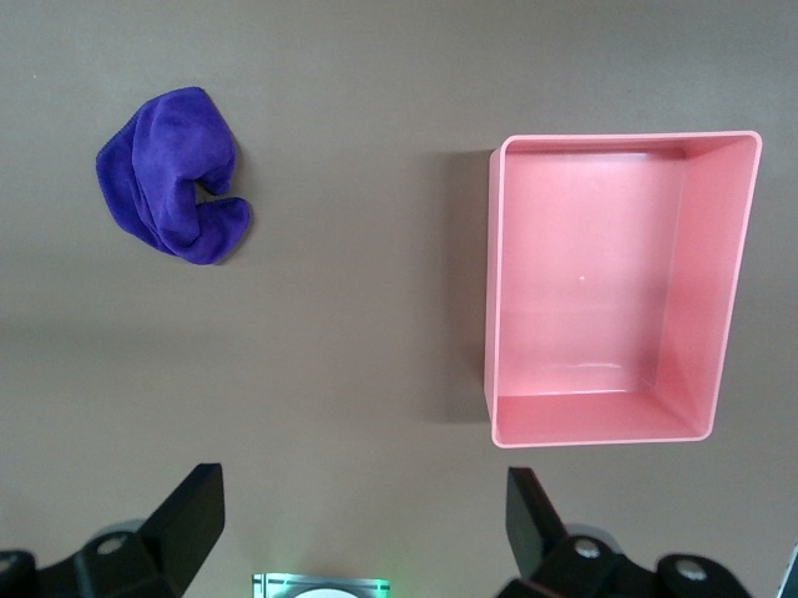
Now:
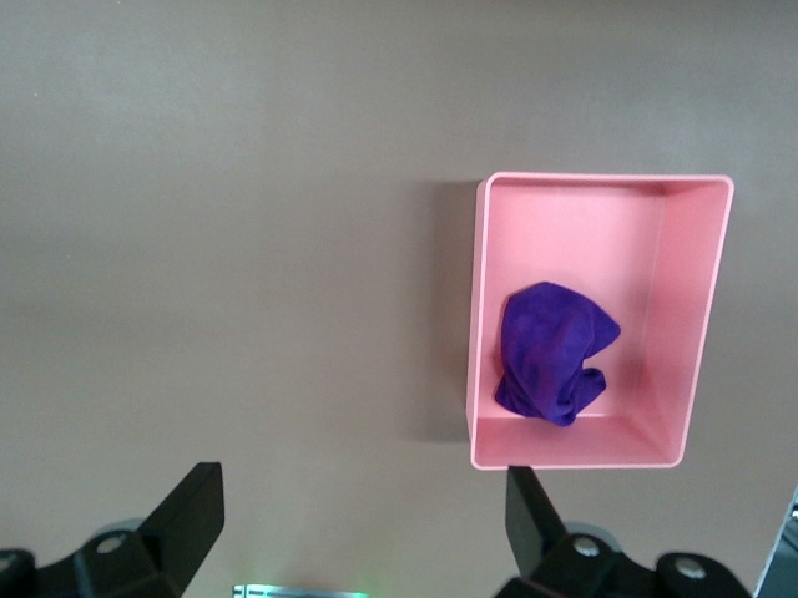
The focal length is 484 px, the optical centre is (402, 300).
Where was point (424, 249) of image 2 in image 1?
[437, 224]
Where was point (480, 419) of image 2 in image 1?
[500, 397]
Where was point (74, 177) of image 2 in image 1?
[77, 161]
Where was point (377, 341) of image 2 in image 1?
[391, 321]
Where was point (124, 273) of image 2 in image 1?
[131, 259]
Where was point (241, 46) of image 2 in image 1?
[242, 18]
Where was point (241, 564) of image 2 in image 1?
[260, 553]
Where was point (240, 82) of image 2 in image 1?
[242, 56]
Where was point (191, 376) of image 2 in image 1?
[203, 363]
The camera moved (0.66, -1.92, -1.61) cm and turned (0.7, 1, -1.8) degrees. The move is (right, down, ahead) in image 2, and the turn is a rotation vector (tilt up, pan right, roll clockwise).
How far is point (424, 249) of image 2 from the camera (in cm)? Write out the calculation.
Same point in image 1: (437, 224)
Lens distortion: small
Corrected for the turn = (437, 224) rotated by (-0.7, -1, 1.8) degrees = (431, 231)
Parallax in y = 231 − 249 = -18 px
Pixels from centre = 231 − 300 = -69 px
Depth = (focal length × move down − pixels from centre × move ahead) ÷ parallax = (484 × (-1.92) − (-69) × (-1.61)) ÷ (-18) = (-929.28 − 111.09) ÷ (-18) = -1040.37 ÷ (-18) = 57.8 cm
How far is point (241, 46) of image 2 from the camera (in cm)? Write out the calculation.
Same point in image 1: (242, 18)
Lens distortion: small
Corrected for the turn = (242, 18) rotated by (-0.7, -1, 1.8) degrees = (243, 19)
Parallax in y = 19 − 46 = -27 px
Pixels from centre = 19 − 300 = -281 px
Depth = (focal length × move down − pixels from centre × move ahead) ÷ parallax = (484 × (-1.92) − (-281) × (-1.61)) ÷ (-27) = (-929.28 − 452.41) ÷ (-27) = -1381.69 ÷ (-27) = 51.2 cm
